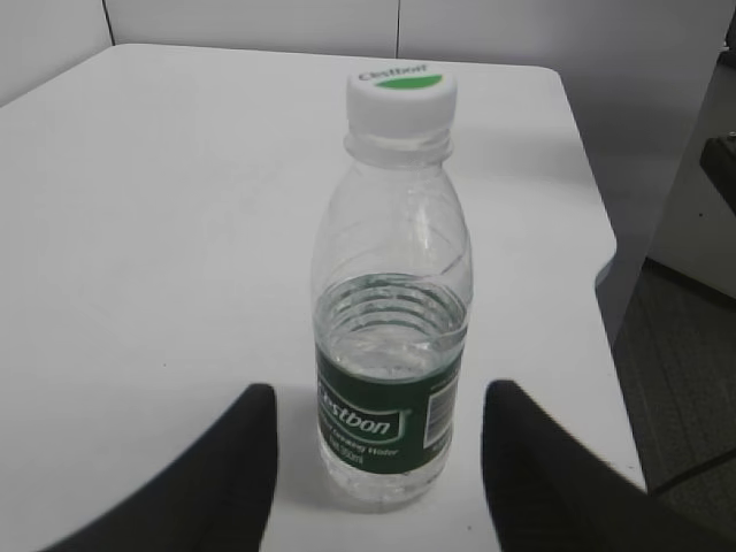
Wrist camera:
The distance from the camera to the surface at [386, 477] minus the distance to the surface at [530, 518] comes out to 13.5cm.
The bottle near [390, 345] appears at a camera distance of 18.9cm.
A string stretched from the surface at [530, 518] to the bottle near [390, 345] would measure 10.1cm.
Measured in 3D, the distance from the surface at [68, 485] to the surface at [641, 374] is 110.6cm.
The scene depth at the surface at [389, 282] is 18.1cm.
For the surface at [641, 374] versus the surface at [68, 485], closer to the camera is the surface at [68, 485].
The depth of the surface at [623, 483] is 8.1cm.
